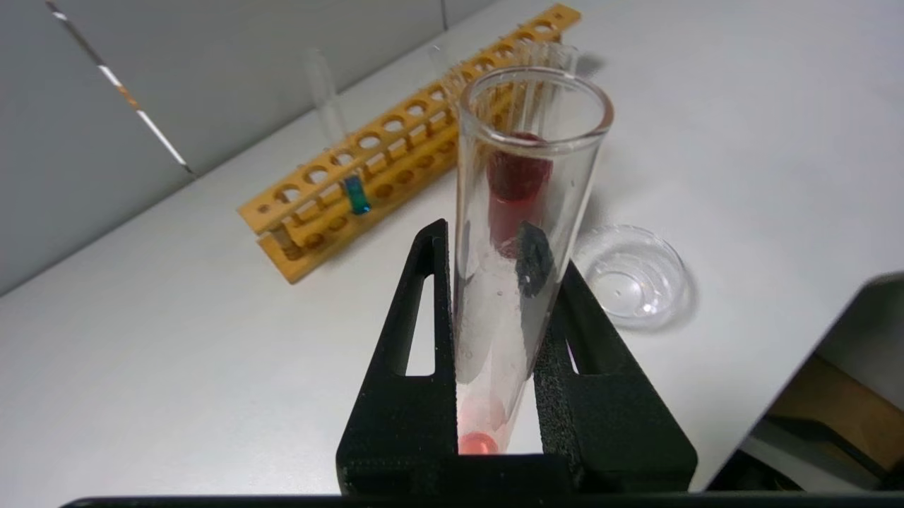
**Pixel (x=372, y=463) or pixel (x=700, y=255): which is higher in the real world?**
pixel (x=372, y=463)

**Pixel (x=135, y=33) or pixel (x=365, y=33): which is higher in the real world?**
pixel (x=135, y=33)

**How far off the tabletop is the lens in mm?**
371 mm

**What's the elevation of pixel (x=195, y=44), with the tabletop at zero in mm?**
135 mm

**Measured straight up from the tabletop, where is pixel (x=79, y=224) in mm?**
24 mm

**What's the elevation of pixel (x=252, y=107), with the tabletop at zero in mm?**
42 mm

